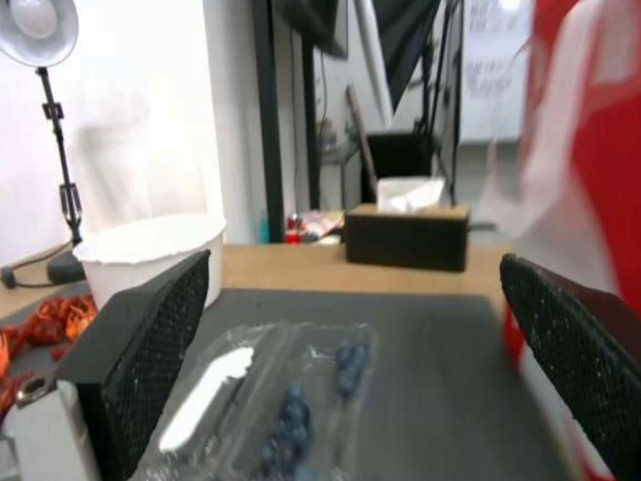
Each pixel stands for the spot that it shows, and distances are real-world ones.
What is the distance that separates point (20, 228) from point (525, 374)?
1.22 meters

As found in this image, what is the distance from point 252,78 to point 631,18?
928mm

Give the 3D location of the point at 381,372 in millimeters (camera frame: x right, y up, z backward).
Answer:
(70, -114, -397)

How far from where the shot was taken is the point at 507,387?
1.167 feet

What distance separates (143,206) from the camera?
2.898 ft

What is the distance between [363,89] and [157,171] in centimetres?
207.0

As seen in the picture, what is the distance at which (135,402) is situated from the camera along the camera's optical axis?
77 mm

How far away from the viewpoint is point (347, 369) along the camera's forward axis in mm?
398

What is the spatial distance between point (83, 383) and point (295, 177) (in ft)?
4.00

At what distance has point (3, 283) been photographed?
0.70 meters

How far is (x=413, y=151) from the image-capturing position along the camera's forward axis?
2518mm

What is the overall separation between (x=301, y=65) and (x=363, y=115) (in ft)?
4.80

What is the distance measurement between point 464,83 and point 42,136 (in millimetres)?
2167

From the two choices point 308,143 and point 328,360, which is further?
point 308,143

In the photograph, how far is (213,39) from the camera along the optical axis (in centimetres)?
80.1

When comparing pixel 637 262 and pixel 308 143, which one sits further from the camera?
pixel 308 143

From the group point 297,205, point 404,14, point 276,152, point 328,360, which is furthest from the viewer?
point 297,205

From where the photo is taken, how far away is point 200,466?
1.001 feet

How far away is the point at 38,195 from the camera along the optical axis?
935 mm

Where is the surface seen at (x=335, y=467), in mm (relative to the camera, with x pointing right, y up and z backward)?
(13, -145, -292)

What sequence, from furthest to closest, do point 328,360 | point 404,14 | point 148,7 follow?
point 404,14 > point 148,7 > point 328,360

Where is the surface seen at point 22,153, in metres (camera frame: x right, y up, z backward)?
(-0.783, 0.171, -0.917)

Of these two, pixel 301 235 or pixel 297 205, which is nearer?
pixel 301 235
